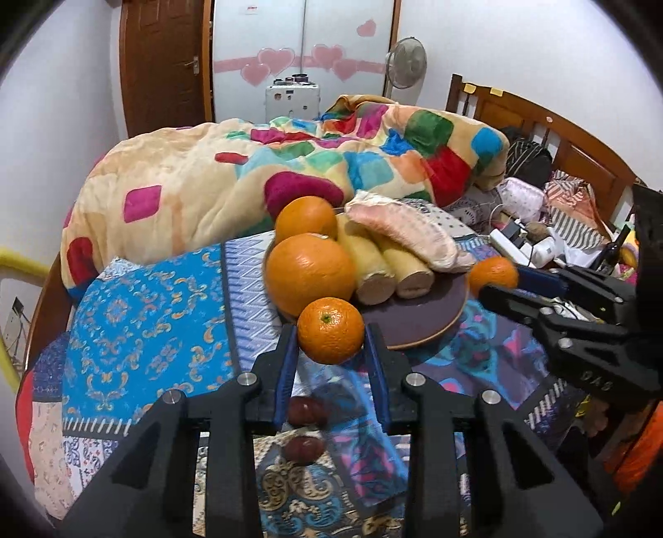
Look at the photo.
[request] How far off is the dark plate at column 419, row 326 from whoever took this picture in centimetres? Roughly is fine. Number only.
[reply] 19
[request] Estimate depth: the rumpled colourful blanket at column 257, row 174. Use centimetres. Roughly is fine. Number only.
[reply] 42
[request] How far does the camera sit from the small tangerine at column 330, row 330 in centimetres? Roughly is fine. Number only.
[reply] 11
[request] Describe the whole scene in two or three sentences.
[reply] A bedroom is seen past a black gripper with blue-tipped jaws, with a bed covered by a rumpled, multicoloured blanket and patterned fabric. Food, including orange citrus fruit, rests on and around a dark plate, and assorted small items are cluttered near the wooden headboard. Behind the bed are a brown door, pale wardrobe doors and a fan.
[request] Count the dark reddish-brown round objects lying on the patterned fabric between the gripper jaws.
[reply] Two
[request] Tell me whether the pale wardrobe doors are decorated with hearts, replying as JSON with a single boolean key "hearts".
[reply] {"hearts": true}
